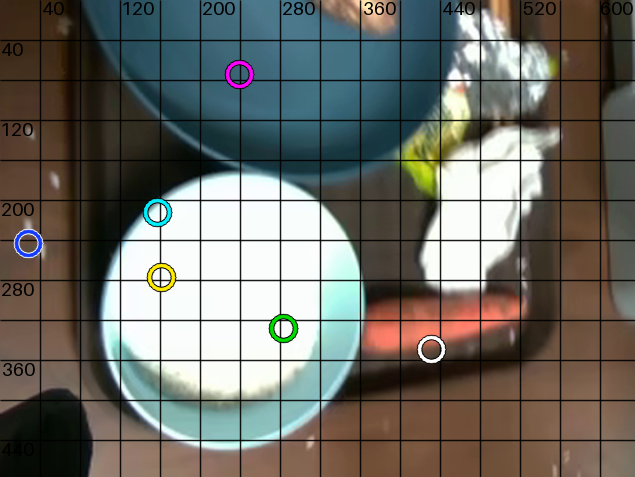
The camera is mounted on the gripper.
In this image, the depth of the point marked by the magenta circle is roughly 14.4 inches.
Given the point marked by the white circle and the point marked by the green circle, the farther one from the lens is the point marked by the white circle.
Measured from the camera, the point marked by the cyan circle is 12.1 inches away.
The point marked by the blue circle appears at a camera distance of 12.6 inches.
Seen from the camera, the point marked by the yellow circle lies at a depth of 13.3 inches.
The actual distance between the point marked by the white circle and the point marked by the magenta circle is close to 7.7 inches.
